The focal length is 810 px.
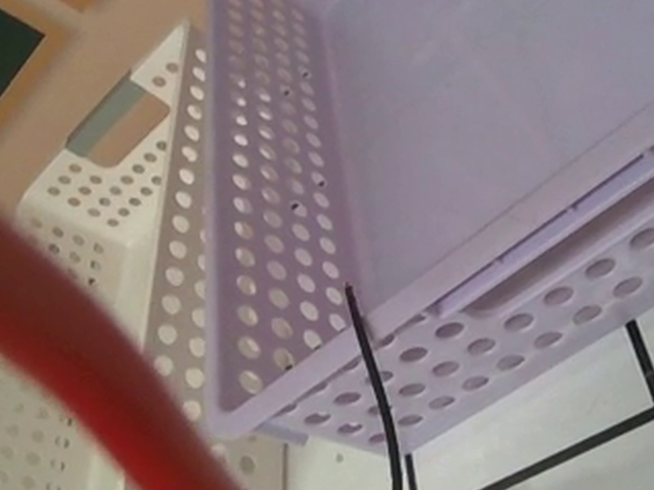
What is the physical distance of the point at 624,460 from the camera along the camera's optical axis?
236 mm

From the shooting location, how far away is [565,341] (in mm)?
255

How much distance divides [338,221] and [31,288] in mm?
342

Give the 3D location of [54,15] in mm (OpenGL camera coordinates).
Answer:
(-195, 164, -585)

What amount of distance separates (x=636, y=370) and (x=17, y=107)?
54.1 cm

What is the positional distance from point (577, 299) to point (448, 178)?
124mm

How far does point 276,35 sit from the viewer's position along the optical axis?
453mm

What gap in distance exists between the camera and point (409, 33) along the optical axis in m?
0.419

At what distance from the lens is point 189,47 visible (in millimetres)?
436

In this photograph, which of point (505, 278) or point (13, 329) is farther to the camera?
point (505, 278)

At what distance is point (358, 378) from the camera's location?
248 mm

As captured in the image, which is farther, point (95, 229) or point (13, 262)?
point (95, 229)

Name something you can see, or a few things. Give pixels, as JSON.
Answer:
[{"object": "red cable", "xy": [9, 305]}]

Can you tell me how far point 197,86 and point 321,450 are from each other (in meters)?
0.203

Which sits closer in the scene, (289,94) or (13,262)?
(13,262)

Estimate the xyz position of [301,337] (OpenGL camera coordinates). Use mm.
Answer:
(-10, -36, -312)

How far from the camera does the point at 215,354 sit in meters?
0.279

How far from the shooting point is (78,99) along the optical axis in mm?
638
